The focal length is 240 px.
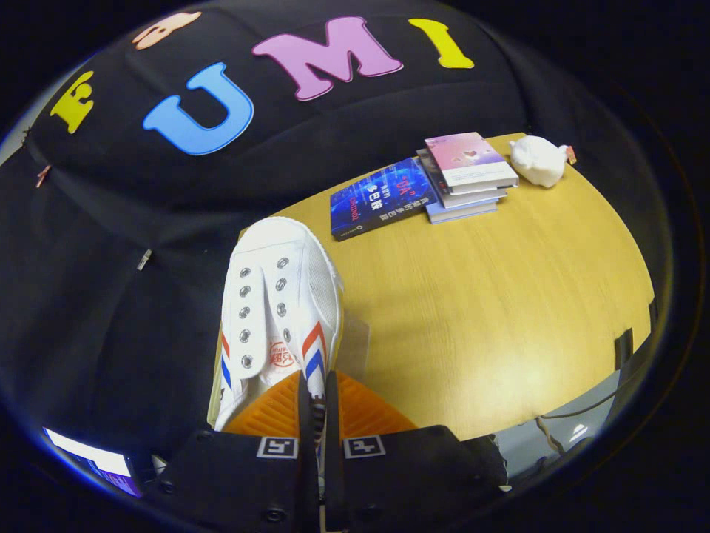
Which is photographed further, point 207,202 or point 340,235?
point 207,202

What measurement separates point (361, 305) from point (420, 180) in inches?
13.67

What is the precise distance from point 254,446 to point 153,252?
1.113 meters

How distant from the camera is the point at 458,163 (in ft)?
1.536

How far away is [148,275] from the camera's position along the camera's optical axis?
2.403 ft

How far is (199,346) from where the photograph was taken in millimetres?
818

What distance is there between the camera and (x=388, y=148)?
0.718m

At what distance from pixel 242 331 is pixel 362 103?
74.8 cm

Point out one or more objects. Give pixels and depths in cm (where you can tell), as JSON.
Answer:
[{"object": "white canvas shoe", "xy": [276, 296], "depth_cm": 15.2}, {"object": "blue book", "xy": [377, 198], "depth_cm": 55.9}, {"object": "clear plastic panel", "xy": [359, 342]}, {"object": "wooden table", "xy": [506, 296], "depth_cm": 37.1}, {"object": "white figurine", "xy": [538, 161]}, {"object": "lit screen", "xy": [88, 455]}]

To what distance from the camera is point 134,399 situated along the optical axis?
1.425ft

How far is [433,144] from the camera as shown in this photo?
0.547 metres

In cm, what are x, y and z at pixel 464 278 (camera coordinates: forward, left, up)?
(42.6, -20.7, -2.4)

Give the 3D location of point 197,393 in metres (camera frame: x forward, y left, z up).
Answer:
(0.683, 0.606, -0.580)

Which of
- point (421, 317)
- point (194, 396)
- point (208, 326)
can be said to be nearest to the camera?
point (421, 317)

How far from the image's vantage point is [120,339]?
20.00 inches

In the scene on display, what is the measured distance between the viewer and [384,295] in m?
0.479

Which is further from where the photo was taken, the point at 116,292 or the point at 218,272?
the point at 218,272

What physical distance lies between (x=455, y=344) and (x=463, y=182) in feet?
1.145
